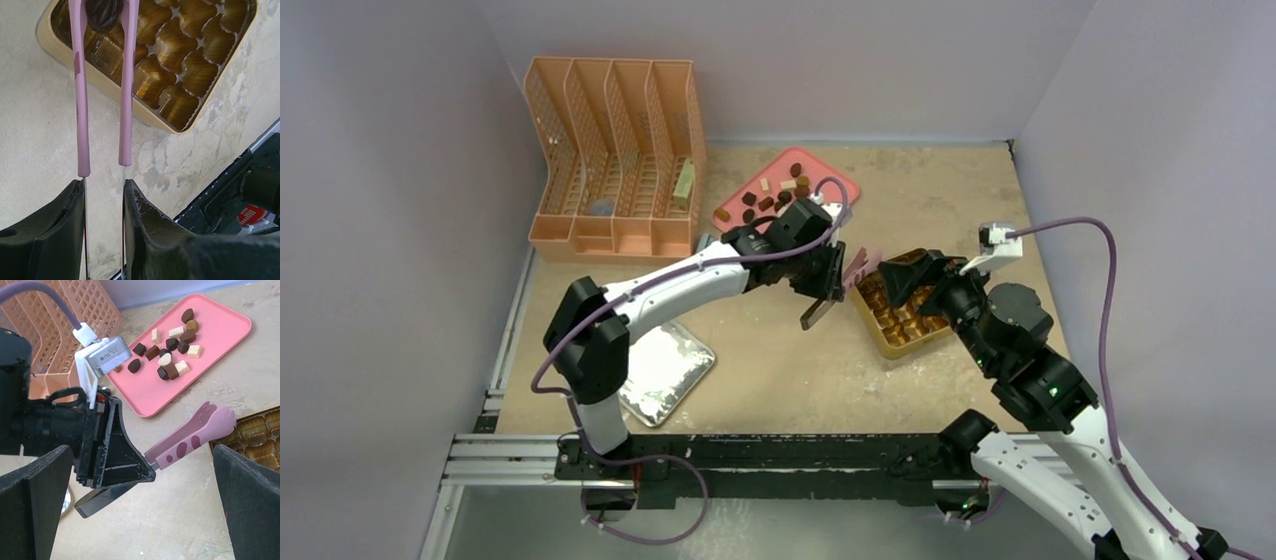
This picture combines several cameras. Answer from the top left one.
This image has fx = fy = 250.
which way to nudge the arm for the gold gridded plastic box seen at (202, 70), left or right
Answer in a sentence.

With the gripper as reference, the gold gridded plastic box seen at (202, 70) sits to the right.

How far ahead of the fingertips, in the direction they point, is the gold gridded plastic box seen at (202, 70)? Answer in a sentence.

The forward offset of the gold gridded plastic box seen at (202, 70) from the gripper's fingertips along the tool axis is 17.0 cm.

